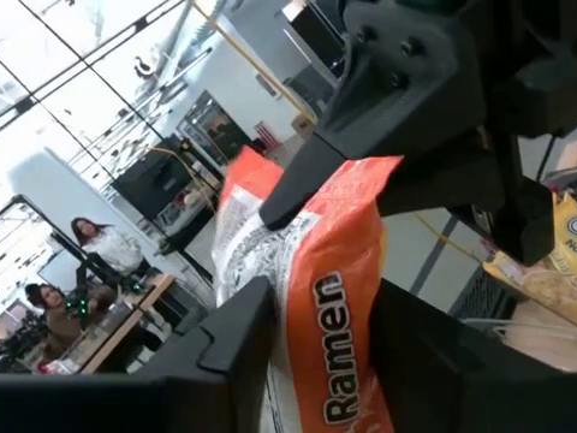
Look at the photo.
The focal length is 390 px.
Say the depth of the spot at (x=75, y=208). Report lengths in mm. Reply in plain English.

From the viewpoint of this photo, the spot at (x=75, y=208) is 3658 millimetres away.

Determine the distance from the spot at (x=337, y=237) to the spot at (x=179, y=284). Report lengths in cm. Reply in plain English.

Straight-line distance, the spot at (x=337, y=237) to the spot at (x=179, y=284): 298.7 centimetres.

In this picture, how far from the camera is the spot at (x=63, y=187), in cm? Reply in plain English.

The spot at (x=63, y=187) is at a depth of 366.9 centimetres.

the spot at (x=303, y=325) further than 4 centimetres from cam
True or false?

true

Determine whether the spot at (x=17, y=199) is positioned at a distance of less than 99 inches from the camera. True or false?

false

